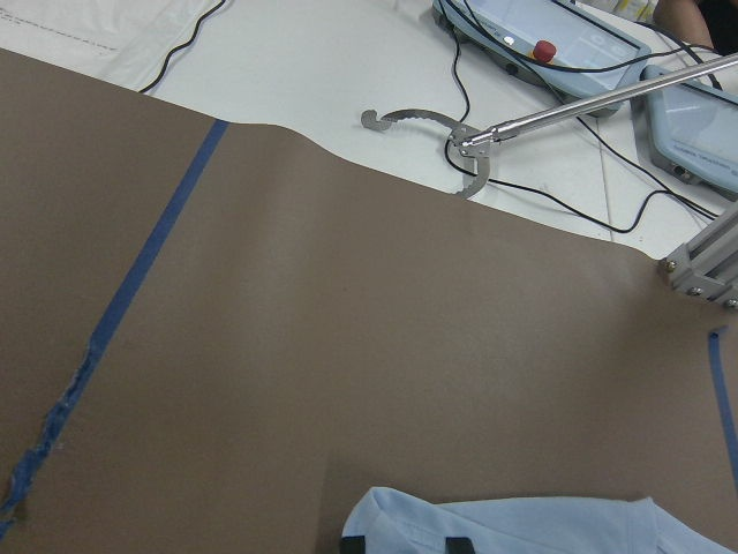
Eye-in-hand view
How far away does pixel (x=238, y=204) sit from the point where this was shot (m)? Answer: 0.361
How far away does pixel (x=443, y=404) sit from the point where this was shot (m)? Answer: 0.317
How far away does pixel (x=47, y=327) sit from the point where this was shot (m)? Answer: 0.284
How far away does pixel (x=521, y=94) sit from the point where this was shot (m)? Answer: 0.729
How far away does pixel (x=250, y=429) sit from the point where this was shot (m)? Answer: 0.281
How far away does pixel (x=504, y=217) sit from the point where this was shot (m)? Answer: 0.422
